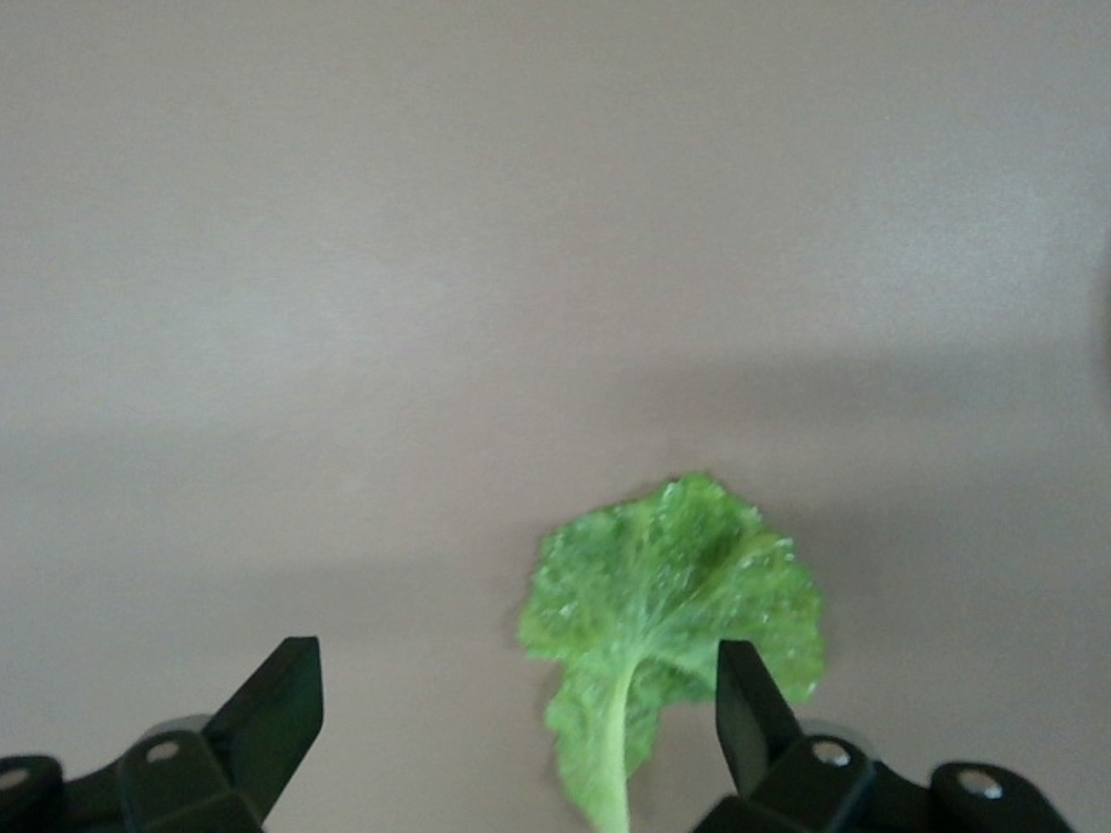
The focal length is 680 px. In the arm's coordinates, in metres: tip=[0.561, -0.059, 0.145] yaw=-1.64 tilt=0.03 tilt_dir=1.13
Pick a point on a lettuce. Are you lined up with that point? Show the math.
Lettuce: pixel (650, 580)
Where the gripper would land: (549, 533)
Error right in the image ≈ 0.045 m
Error up in the image ≈ -0.020 m
Image right, in the arm's axes = (cos(yaw), sin(yaw)) = (cos(-1.64), sin(-1.64)) = (-0.069, -0.998)
Image up, in the arm's axes = (-sin(yaw), cos(yaw)) = (0.998, -0.069)
Move = error right · image right + error up · image up = 0.045 · (-0.069, -0.998) + (-0.020) · (0.998, -0.069) = (-0.023, -0.044) m
Target = tip + move = (0.561, -0.059) + (-0.023, -0.044) = (0.538, -0.103) m
Distance to move = √((-0.023)² + (-0.044)²) = 0.050 m
Lined up (within 0.02 m)? 0.050 ≥ 0.02, so no
